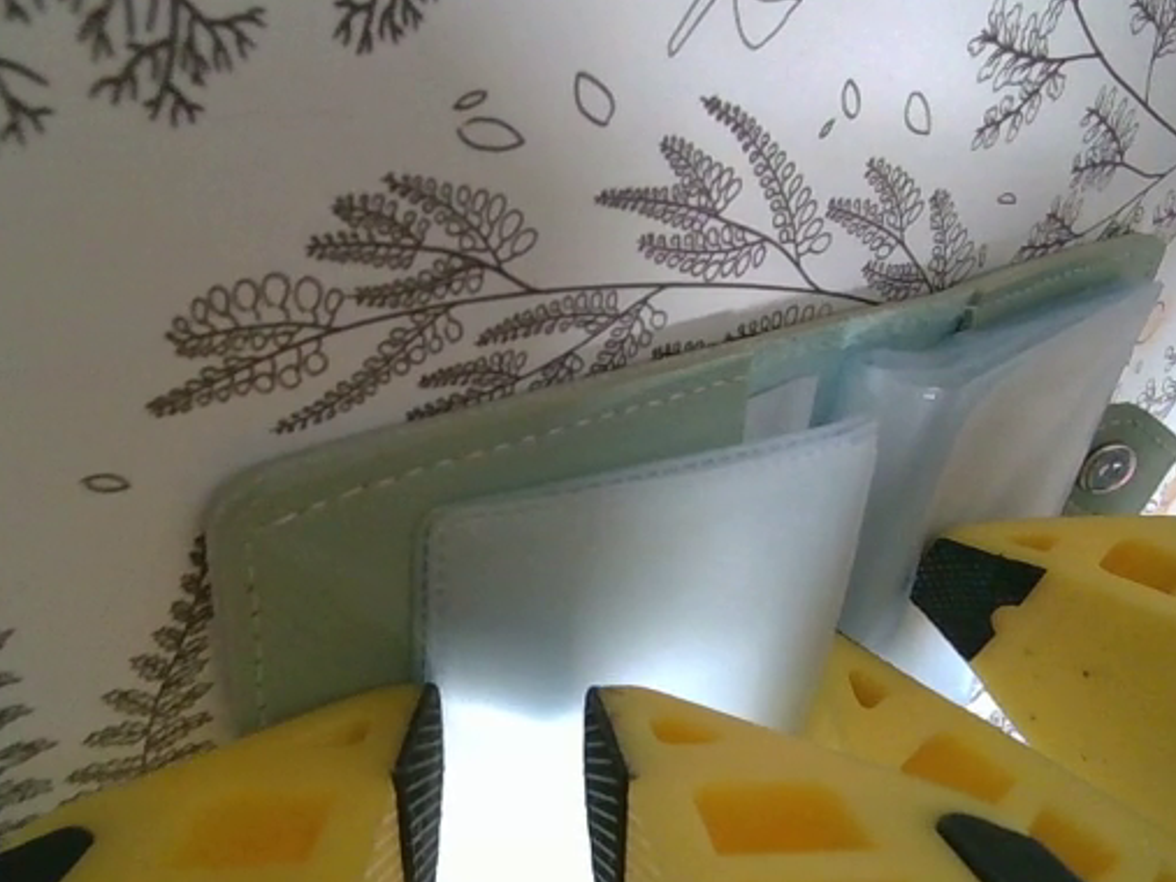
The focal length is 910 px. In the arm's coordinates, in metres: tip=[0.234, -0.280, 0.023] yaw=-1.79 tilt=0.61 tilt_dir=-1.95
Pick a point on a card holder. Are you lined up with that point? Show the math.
Card holder: pixel (330, 535)
Where the gripper would land, going straight down: (500, 708)
Error right in the picture ≈ -0.014 m
Error up in the picture ≈ 0.028 m
Picture right, in the arm's axes = (cos(yaw), sin(yaw)) = (cos(-1.79), sin(-1.79)) = (-0.217, -0.976)
Picture up, in the arm's axes = (-sin(yaw), cos(yaw)) = (0.976, -0.217)
Move = error right × picture right + error up × picture up = -0.014 × (-0.217, -0.976) + 0.028 × (0.976, -0.217) = (0.030, 0.008) m
New position = tip + move = (0.234, -0.280) + (0.030, 0.008) = (0.264, -0.272) m
Distance to move = √(0.030² + 0.008²) = 0.031 m
Lined up (within 0.02 m)? 0.031 ≥ 0.02, so no
